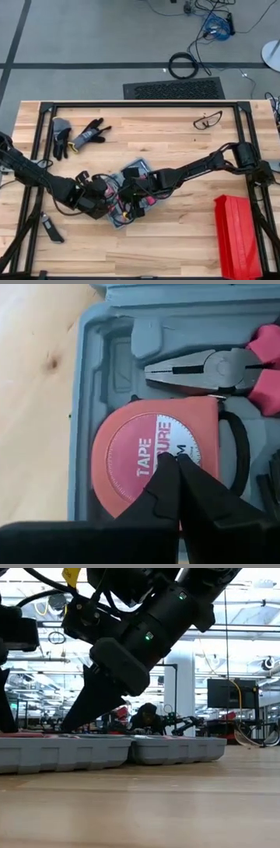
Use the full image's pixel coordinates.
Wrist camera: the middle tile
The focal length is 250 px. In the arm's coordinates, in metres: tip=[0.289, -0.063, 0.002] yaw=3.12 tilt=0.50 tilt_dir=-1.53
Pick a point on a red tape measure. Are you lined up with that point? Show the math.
Red tape measure: pixel (134, 452)
Where the gripper would land: (174, 470)
Error right in the image ≈ -0.017 m
Error up in the image ≈ 0.008 m
Image right, in the arm's axes = (cos(yaw), sin(yaw)) = (cos(3.12), sin(3.12)) = (-1.000, 0.022)
Image up, in the arm's axes = (-sin(yaw), cos(yaw)) = (-0.022, -1.000)
Move = error right × image right + error up × image up = -0.017 × (-1.000, 0.022) + 0.008 × (-0.022, -1.000) = (0.017, -0.008) m
New position = tip + move = (0.289, -0.063) + (0.017, -0.008) = (0.306, -0.071) m
Distance to move = √(0.017² + (-0.008)²) = 0.019 m
Lined up (within 0.02 m)? 0.019 < 0.02, so yes
